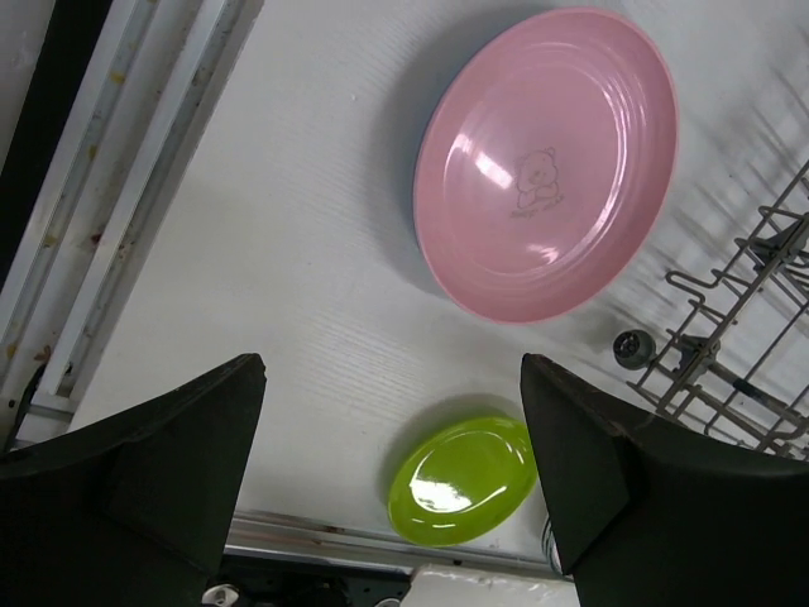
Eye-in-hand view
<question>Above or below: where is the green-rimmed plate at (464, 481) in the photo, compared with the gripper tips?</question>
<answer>Below.</answer>
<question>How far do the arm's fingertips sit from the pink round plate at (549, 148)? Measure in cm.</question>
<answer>Roughly 24.0 cm.</answer>
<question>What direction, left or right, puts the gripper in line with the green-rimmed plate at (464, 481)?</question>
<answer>Right.</answer>
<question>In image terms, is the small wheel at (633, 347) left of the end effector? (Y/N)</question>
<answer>N.</answer>
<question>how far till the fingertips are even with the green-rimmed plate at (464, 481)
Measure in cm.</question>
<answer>Roughly 8.4 cm.</answer>
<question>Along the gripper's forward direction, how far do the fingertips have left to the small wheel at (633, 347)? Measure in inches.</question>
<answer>Roughly 6.2 in.</answer>
